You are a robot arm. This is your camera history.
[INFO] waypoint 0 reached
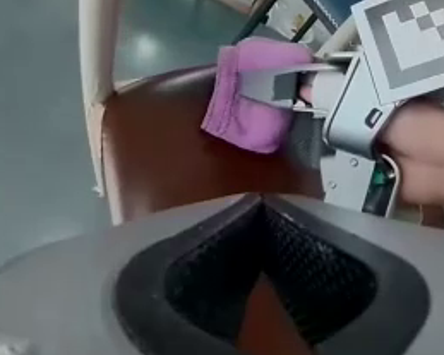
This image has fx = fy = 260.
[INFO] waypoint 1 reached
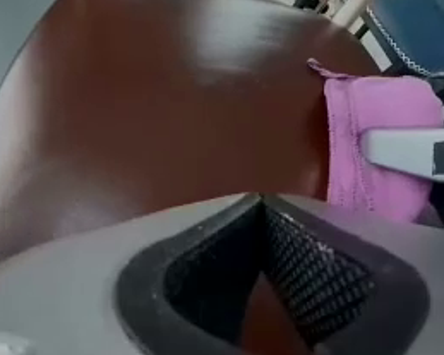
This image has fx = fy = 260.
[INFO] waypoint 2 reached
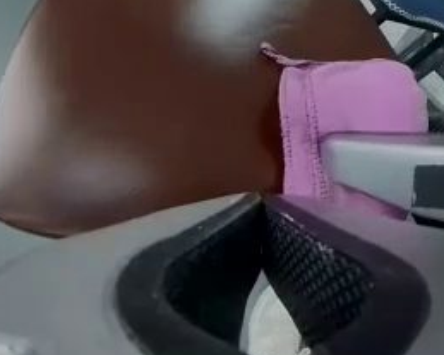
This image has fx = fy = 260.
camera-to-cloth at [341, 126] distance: 13.3 cm.
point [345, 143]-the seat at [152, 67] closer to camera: Point [345, 143].
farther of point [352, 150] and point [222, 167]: Point [222, 167].
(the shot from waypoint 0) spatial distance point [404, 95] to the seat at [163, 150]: 18.1 cm.
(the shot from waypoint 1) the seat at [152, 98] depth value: 17.5 cm.
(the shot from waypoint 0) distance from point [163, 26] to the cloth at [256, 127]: 72.4 cm.
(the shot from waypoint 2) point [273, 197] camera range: 11.3 cm.
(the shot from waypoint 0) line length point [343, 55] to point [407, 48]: 3.9 cm.
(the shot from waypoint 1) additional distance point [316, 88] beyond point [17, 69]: 7.4 cm.
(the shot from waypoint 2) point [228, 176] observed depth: 16.2 cm.
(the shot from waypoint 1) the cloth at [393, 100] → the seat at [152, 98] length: 17.6 cm.
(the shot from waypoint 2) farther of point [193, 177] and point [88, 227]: Point [193, 177].
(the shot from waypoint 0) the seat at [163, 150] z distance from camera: 22.1 cm.
